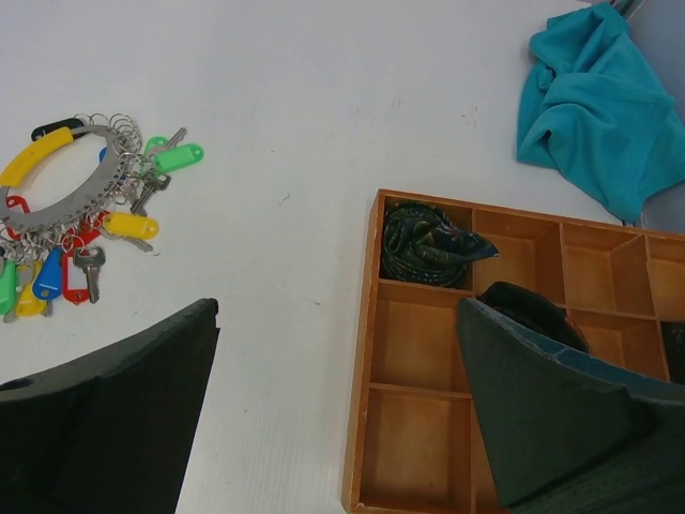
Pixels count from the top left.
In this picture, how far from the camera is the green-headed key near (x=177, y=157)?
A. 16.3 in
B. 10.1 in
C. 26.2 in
A
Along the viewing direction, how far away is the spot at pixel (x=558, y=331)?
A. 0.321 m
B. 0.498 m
A
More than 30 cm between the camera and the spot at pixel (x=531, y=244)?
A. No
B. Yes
B
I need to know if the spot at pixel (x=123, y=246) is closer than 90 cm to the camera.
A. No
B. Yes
B
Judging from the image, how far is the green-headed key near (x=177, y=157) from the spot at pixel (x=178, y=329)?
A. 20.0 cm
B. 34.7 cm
B
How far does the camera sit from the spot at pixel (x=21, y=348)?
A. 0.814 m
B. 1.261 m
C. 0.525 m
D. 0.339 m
D
